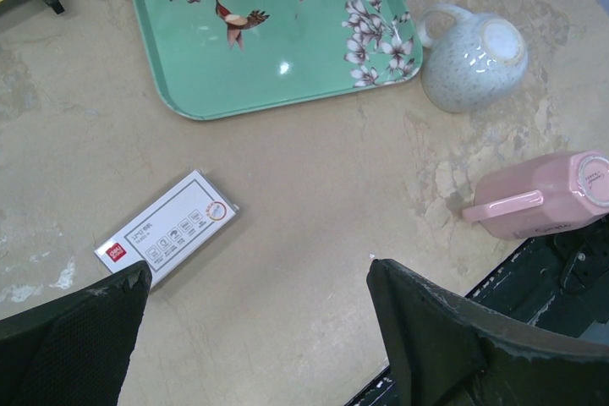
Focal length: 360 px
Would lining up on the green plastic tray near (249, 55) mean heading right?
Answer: no
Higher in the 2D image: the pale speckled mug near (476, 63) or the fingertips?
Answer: the pale speckled mug near (476, 63)
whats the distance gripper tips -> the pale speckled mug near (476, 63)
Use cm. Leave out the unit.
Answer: 33.8
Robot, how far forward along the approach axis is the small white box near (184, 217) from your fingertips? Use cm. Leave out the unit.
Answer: 12.6
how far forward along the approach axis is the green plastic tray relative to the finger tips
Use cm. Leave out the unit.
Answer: 30.8
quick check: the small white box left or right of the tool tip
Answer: left
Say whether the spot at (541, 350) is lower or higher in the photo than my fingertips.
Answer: lower
